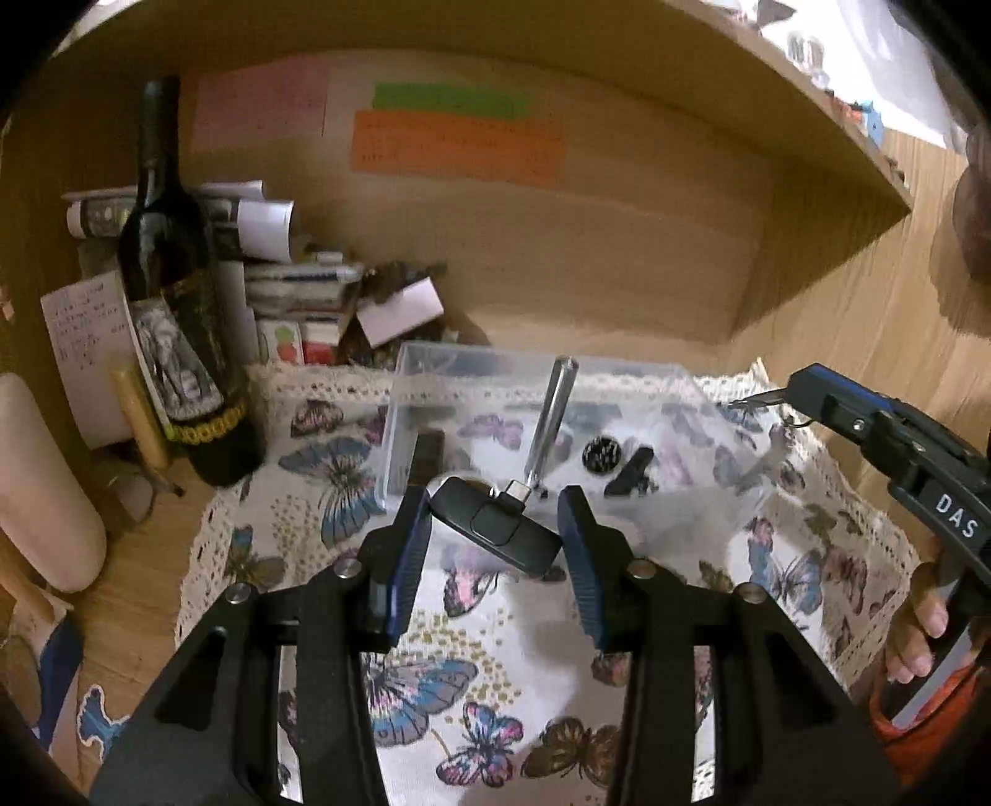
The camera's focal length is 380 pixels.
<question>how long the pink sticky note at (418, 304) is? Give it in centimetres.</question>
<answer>7.1 centimeters.</answer>
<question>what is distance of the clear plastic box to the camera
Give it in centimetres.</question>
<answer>35.9 centimeters.</answer>
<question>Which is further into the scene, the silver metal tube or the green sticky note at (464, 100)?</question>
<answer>The green sticky note.</answer>
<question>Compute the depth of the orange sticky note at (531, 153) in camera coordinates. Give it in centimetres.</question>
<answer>31.3 centimeters.</answer>
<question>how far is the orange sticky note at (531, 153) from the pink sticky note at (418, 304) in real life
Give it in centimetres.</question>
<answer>18.7 centimeters.</answer>
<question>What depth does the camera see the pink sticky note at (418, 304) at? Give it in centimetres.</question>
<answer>31.5 centimeters.</answer>
